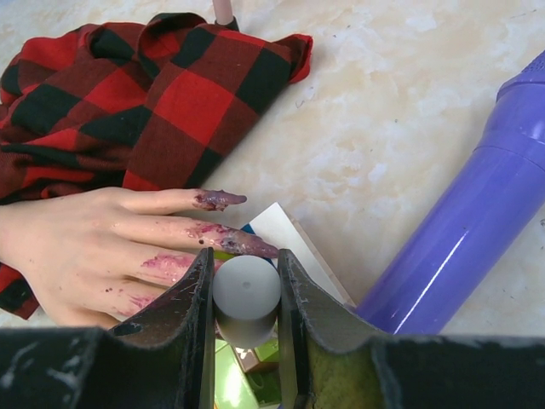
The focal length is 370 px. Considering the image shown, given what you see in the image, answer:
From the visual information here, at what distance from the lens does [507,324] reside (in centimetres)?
16.3

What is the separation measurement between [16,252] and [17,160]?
0.181 ft

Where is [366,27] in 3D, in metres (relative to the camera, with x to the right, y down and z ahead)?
(0.066, -0.123, 0.259)

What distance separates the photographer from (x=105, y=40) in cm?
26.8

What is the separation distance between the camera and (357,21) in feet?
0.865

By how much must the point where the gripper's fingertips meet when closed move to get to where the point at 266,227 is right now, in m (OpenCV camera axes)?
(0.005, -0.009, 0.042)

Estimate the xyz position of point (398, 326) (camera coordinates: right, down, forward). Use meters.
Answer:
(0.051, 0.050, 0.150)

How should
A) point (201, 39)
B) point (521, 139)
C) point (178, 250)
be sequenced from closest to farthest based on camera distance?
point (521, 139) < point (178, 250) < point (201, 39)

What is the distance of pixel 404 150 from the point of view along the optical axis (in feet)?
0.698

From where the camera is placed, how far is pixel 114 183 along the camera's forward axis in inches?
9.69

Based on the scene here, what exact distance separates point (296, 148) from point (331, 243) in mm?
70

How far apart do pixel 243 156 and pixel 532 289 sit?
7.06 inches

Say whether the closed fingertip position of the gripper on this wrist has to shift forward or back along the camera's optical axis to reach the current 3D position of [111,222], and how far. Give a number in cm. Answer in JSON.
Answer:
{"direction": "forward", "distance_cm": 4.3}

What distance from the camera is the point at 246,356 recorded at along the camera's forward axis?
17.1cm

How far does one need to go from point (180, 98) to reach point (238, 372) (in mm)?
164

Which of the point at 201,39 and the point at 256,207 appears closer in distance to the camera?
the point at 256,207

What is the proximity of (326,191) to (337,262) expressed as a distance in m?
0.044

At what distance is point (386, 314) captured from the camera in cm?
15.4

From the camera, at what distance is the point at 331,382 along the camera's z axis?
50 millimetres

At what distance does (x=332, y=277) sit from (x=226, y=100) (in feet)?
0.427

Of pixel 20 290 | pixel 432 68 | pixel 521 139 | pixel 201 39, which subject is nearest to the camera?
pixel 521 139

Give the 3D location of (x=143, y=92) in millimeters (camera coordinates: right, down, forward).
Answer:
(-95, -82, 268)

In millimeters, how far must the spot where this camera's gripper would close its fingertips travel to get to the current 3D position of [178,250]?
54

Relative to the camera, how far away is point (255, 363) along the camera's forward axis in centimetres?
16.8

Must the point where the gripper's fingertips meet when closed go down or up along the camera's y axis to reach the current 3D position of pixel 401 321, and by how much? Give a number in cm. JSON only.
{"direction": "down", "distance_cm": 2.6}

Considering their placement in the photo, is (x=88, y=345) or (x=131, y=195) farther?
(x=131, y=195)

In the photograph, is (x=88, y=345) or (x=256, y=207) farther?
(x=256, y=207)
